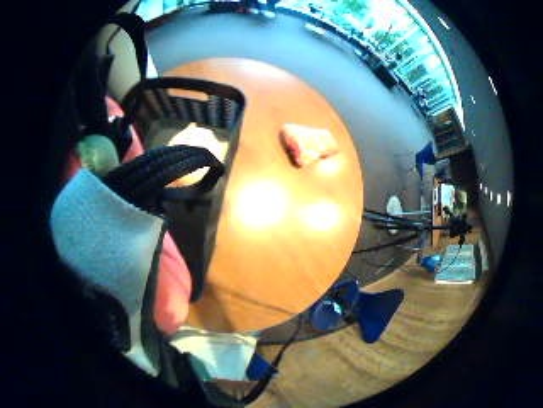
Depth comparison of the surface at (352,164) and the surface at (309,232): the farther is the surface at (352,164).
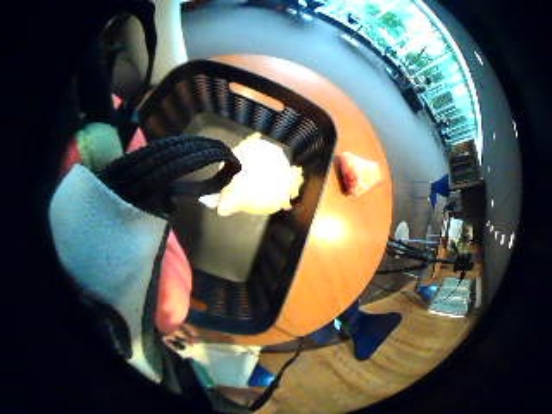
Depth comparison of the surface at (373,245) and the surface at (282,138): the farther is the surface at (373,245).
